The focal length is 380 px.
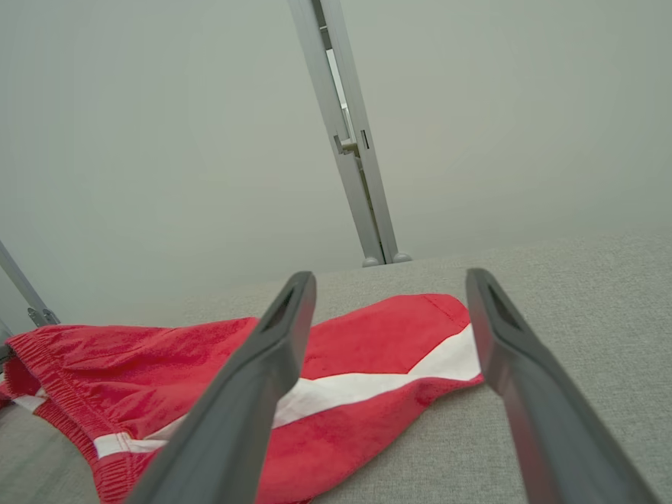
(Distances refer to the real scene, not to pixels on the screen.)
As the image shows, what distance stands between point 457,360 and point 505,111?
1.698 ft

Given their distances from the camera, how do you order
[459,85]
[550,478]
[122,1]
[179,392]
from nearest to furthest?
[550,478]
[179,392]
[459,85]
[122,1]

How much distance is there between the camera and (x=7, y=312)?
112.6 centimetres

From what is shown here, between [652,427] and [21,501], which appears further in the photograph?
[21,501]

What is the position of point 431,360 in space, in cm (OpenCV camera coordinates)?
(7.4, 8.2, 28.0)

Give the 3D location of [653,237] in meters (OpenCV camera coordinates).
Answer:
(0.352, -0.017, 0.377)

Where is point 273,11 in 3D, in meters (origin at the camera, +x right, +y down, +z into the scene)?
(-0.105, -0.412, 0.653)

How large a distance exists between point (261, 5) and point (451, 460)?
72.5 cm

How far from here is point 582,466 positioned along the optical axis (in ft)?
0.18

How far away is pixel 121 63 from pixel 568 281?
863 mm

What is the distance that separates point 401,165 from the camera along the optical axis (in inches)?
28.25

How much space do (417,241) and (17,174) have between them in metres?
0.97

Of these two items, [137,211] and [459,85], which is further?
[137,211]

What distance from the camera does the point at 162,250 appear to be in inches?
38.15

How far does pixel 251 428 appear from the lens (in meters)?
0.07

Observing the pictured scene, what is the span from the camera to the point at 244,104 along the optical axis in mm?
743

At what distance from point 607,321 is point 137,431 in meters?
0.36

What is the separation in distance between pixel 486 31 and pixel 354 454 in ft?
2.08

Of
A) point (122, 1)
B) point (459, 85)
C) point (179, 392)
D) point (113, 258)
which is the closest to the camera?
point (179, 392)

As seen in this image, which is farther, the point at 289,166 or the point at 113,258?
the point at 113,258

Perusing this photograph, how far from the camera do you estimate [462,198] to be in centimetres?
71.3

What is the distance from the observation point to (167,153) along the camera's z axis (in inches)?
32.97

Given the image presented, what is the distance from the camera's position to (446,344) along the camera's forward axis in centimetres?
28.6
